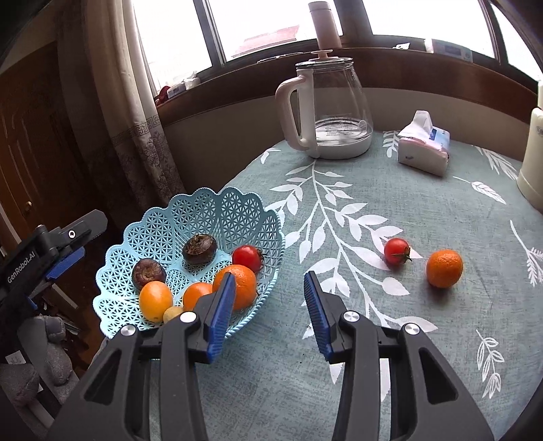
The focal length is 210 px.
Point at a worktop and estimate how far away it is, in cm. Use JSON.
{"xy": [390, 189], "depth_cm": 25.4}
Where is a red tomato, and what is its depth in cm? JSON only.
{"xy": [248, 257], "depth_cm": 18.8}
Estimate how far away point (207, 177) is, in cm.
89.5
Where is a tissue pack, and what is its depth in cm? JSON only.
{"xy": [424, 149], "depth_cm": 25.5}
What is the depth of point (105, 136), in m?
0.848
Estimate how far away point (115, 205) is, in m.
1.157
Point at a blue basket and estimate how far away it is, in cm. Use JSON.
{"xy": [159, 221], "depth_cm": 25.8}
